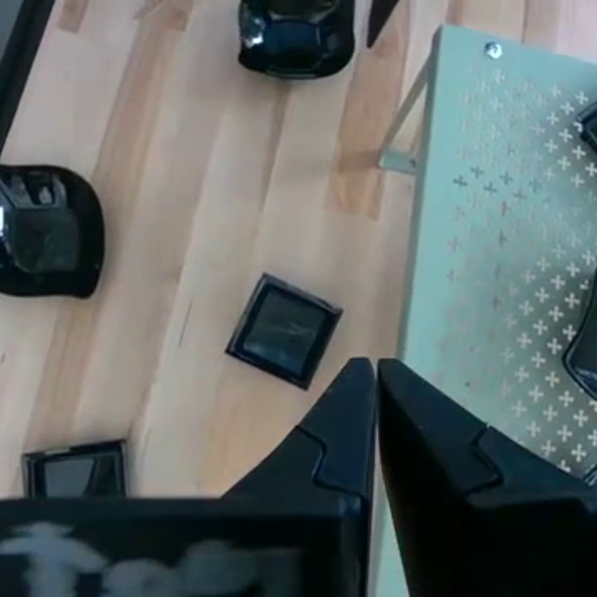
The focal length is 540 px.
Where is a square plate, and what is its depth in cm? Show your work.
Pixel: (78, 471)
Endpoints: (24, 469), (125, 469)
Apparent size = 125 - 24 = 101 px
Actual size ≈ 6.0 cm
Distance from the camera = focal length × actual size / apparent size = 540 × 6.0 / 101 = 32.1 cm
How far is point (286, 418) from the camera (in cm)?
37.6
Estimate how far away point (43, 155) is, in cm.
38.0
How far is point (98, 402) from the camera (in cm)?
35.7
